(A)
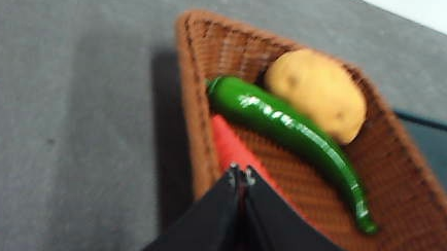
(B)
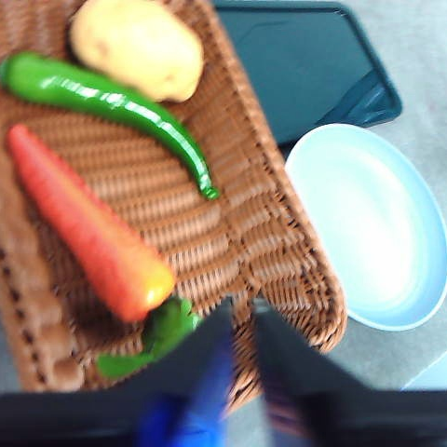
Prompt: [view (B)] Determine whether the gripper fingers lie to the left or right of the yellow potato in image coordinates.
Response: Right.

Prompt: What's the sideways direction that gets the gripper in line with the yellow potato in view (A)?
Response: Right.

